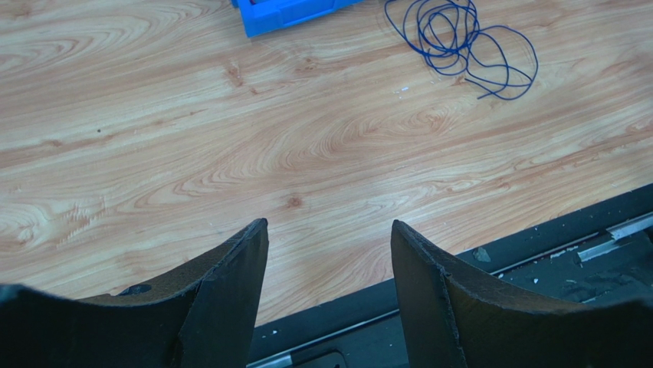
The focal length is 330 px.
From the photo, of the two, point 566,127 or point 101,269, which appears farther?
point 566,127

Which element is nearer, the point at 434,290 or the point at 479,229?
the point at 434,290

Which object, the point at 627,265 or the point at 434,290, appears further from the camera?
the point at 627,265

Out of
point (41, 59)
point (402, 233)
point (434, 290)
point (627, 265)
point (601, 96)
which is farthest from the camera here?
point (601, 96)

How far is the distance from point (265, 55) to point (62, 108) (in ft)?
0.78

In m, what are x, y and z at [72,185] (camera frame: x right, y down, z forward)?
(-0.283, -0.002, 0.357)

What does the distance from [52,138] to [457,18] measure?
0.52 metres

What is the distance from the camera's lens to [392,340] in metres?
0.36

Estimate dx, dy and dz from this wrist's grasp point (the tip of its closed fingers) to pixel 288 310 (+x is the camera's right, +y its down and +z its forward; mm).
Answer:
(-46, 115, 209)

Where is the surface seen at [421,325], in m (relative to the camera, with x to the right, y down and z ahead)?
(0.027, 0.042, 0.099)

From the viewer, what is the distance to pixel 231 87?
39.4 cm

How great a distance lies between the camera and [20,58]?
0.37m

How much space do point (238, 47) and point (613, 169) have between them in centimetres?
50.6

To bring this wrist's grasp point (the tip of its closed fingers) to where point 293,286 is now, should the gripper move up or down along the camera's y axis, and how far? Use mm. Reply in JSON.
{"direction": "down", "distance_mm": 91}

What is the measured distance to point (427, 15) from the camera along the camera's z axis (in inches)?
17.24

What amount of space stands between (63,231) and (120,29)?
242mm

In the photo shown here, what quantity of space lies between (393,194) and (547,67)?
282 mm

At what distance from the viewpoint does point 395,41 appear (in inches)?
16.80

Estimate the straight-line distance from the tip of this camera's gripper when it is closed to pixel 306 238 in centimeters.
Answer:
22.9

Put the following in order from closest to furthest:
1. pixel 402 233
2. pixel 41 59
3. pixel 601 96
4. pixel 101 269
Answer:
pixel 402 233 → pixel 101 269 → pixel 41 59 → pixel 601 96

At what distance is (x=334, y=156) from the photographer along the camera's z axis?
0.39 m

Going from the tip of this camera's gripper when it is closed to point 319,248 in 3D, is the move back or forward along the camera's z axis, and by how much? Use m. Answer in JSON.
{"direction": "forward", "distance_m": 0.223}

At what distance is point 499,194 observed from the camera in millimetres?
406

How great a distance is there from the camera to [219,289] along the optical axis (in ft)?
0.27

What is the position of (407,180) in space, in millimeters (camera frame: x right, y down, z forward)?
(90, -8, 397)

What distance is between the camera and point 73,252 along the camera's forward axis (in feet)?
1.13

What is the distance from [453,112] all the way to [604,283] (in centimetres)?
27.6
